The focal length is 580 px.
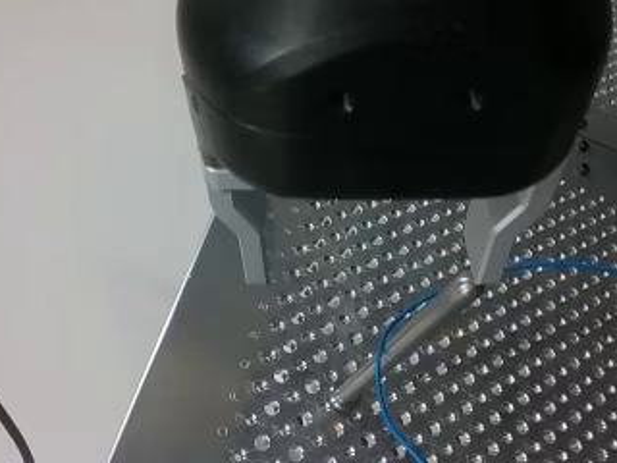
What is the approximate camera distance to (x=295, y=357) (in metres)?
0.356

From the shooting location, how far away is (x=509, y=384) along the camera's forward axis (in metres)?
0.387

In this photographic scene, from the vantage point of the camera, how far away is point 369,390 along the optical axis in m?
0.358

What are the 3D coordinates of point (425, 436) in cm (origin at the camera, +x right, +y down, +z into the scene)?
(7.1, 12.5, 35.2)

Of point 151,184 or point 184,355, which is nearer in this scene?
point 184,355

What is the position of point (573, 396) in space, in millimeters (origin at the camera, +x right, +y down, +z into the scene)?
(183, 114, 397)

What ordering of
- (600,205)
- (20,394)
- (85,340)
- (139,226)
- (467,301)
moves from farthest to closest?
(600,205) → (139,226) → (85,340) → (20,394) → (467,301)

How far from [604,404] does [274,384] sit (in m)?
0.235

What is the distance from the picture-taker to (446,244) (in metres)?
0.435

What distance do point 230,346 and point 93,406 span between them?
80 mm

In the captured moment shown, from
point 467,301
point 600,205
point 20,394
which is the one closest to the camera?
point 467,301

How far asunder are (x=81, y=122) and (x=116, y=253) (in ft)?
0.336

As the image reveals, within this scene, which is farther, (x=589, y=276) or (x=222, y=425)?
(x=589, y=276)

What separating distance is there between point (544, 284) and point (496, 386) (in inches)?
3.95

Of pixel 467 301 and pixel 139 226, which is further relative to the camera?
pixel 139 226

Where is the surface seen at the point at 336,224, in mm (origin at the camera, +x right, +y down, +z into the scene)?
(20, -5, 416)

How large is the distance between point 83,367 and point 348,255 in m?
0.182

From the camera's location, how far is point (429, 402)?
365mm

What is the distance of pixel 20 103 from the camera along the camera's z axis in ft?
1.297

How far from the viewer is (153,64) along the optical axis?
446mm

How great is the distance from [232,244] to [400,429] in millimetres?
157

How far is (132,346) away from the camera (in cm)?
33.2

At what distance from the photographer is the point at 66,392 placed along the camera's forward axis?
1.019 feet
